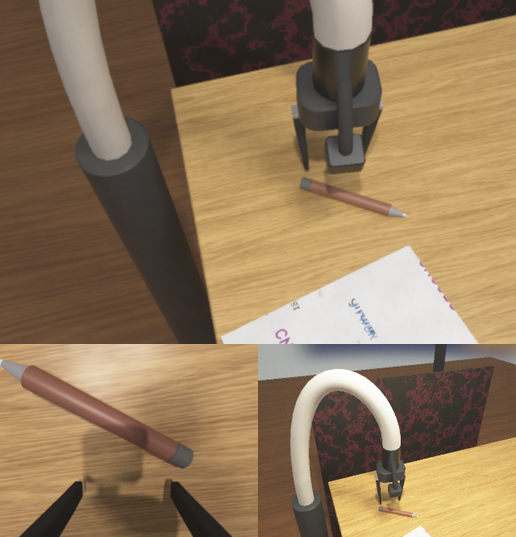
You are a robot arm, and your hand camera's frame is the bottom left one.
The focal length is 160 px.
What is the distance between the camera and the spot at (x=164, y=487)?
about 11.4 cm

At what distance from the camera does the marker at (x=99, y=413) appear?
about 8.5 cm

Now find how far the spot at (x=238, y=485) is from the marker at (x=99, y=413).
about 11.0 cm

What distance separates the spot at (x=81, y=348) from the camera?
about 8.9 cm

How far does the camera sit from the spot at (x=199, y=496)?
about 11.6 cm

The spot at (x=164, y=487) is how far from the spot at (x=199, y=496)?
about 2.7 cm

